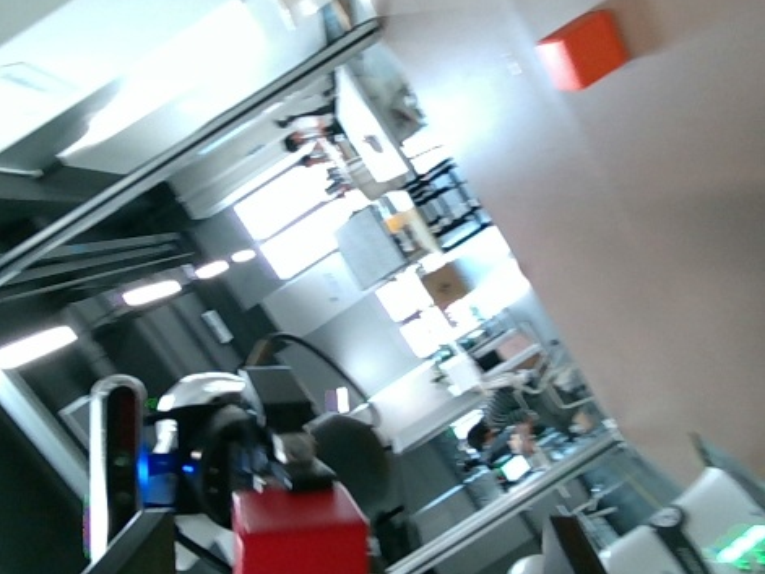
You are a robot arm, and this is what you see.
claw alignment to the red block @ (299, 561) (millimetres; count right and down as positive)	[-39, +80]
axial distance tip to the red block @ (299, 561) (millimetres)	127
